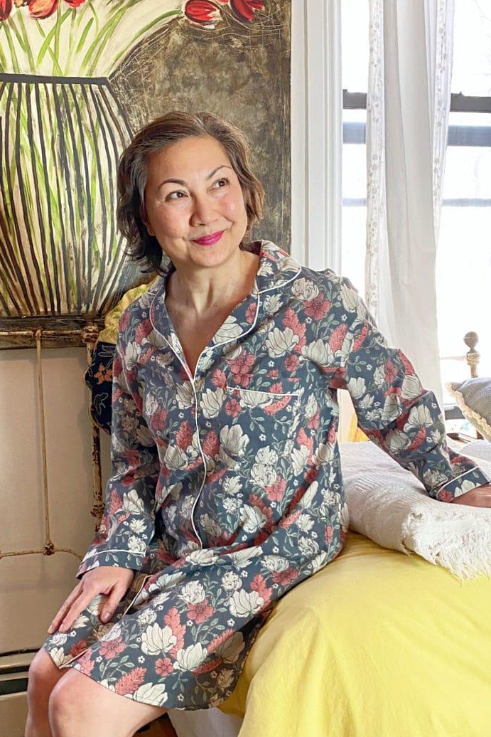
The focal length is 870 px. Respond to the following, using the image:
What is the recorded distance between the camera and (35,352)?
7.33ft

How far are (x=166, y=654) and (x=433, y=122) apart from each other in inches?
76.0

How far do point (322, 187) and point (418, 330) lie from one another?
53 centimetres

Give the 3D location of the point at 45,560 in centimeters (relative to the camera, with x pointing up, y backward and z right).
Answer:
(-51, -228, -53)

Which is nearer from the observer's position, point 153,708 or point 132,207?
point 153,708

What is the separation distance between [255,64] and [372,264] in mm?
700

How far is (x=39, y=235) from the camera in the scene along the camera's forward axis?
2179 mm

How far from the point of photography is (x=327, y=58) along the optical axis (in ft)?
8.05

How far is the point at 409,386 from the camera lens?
4.89 feet

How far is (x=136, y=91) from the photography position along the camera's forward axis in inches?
88.0

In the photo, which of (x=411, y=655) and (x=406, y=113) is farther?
(x=406, y=113)

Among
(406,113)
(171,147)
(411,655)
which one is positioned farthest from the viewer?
(406,113)

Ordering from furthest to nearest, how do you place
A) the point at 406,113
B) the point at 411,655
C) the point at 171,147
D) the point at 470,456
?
the point at 406,113 → the point at 470,456 → the point at 171,147 → the point at 411,655

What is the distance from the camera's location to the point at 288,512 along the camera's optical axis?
4.95ft

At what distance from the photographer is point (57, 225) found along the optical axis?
2.19 m

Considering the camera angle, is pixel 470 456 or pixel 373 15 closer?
pixel 470 456

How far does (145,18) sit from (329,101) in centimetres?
57

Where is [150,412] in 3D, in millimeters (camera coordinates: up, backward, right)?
(-80, -1590, -174)

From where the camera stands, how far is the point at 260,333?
4.93 feet

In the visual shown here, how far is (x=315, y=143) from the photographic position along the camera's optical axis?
2451mm

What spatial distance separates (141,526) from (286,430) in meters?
0.37

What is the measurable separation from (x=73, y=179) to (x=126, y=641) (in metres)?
1.27

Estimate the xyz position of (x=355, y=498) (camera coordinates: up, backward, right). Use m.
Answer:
(-0.24, -1.62, 0.21)
